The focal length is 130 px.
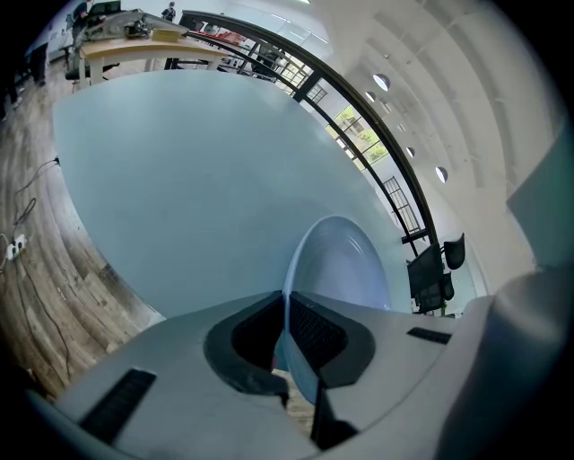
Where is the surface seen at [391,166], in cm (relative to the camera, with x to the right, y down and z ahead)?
(549.1, -303.5, 557.4)

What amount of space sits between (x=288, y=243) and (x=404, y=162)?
99.6 centimetres

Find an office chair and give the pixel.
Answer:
(433, 274)

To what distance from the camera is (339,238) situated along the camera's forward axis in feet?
0.618

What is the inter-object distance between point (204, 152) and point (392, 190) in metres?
7.604

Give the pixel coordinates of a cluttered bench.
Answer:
(134, 31)

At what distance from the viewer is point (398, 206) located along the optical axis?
4552 mm

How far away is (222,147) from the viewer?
0.154 metres

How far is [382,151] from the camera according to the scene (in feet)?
17.637

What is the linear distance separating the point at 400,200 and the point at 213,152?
6765 mm

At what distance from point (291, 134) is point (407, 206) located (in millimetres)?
6181

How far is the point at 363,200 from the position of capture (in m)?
0.447

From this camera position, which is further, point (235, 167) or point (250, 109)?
point (250, 109)

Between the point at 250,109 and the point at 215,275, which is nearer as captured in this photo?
the point at 215,275

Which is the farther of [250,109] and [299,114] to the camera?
[299,114]

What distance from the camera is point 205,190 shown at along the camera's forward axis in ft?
0.393

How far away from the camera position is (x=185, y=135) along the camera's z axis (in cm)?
12.6

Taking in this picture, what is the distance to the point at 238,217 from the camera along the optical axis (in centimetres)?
13.1

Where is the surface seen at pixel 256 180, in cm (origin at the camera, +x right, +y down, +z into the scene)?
(-3.8, -5.8, 16.7)
